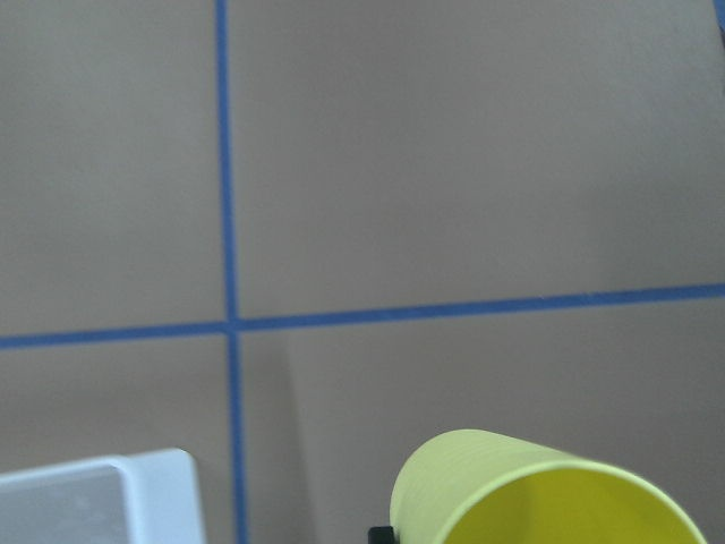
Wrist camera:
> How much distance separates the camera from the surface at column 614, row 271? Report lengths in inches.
14.6 inches
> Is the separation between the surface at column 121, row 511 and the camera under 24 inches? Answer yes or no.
yes
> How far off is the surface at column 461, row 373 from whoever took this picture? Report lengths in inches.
14.4 inches
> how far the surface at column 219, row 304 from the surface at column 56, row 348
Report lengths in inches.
5.0 inches
